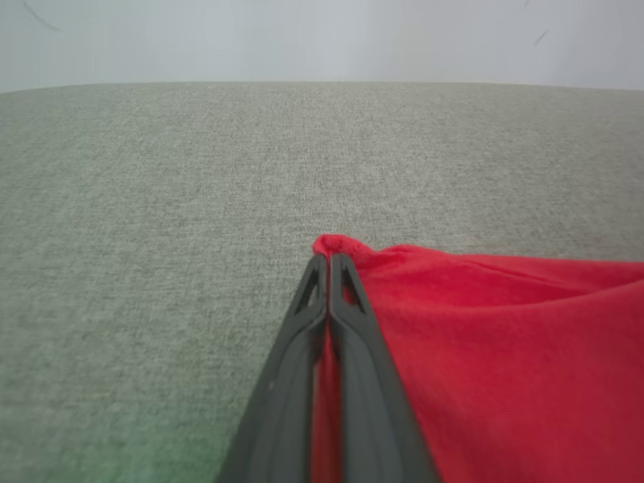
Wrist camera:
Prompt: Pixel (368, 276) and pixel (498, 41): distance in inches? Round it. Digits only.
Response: 16

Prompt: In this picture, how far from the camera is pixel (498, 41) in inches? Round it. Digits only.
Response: 15

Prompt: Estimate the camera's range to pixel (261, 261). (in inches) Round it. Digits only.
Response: 4

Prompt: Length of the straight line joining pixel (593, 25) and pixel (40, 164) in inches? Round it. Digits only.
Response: 22

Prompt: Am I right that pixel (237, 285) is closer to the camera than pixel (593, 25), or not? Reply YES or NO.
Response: YES

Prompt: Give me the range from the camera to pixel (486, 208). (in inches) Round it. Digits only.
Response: 5

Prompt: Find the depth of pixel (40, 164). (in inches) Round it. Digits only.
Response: 6

